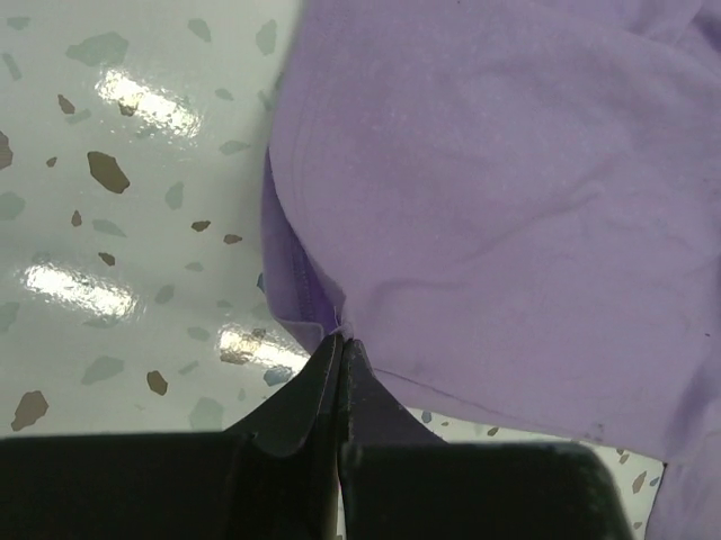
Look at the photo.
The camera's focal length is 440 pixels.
From the lens, point <53, 432> is about 20.9 cm away.
Of the two, point <592, 405> and point <450, 61>, the farther is point <592, 405>.
A string stretched from point <183, 25> to point <598, 149> would measure 25.8 cm.
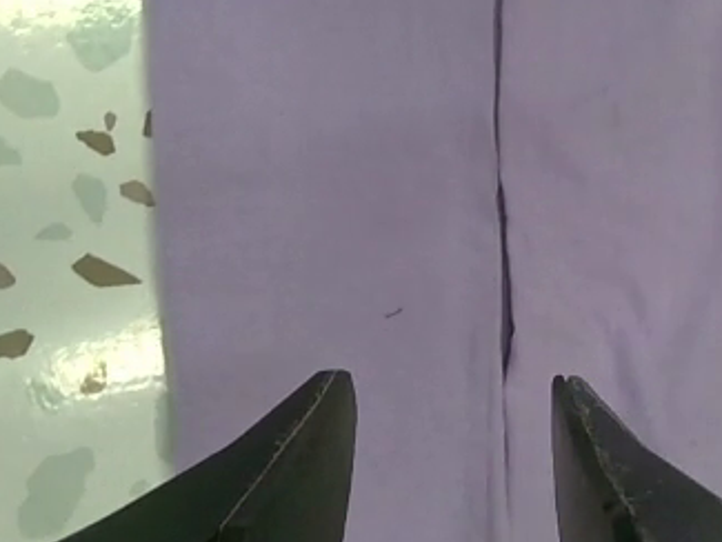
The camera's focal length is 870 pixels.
From the lens, point <334, 389> is about 13.5 cm away.
Of the two, point <87, 241> and point <274, 503>, the farther is point <87, 241>.
A string stretched from point <87, 380> to point <247, 396> would measure 4.7 cm.
